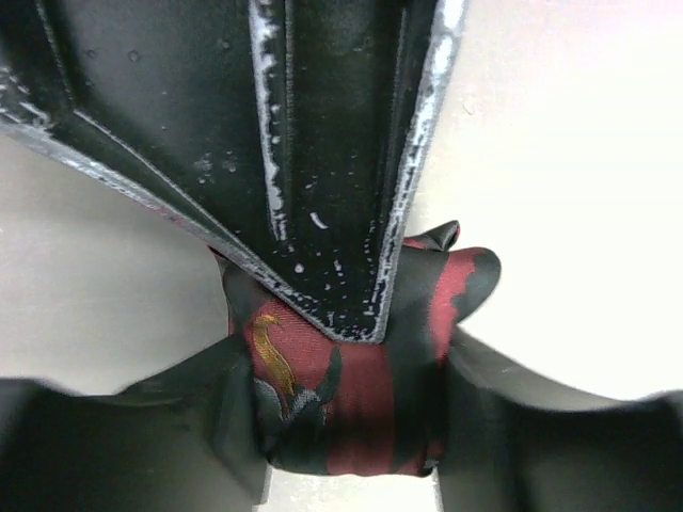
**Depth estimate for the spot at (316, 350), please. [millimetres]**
Around 100 mm.

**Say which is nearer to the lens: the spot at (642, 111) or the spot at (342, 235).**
The spot at (342, 235).

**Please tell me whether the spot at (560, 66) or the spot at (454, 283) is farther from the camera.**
The spot at (560, 66).

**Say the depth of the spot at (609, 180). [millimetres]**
Around 158 mm.

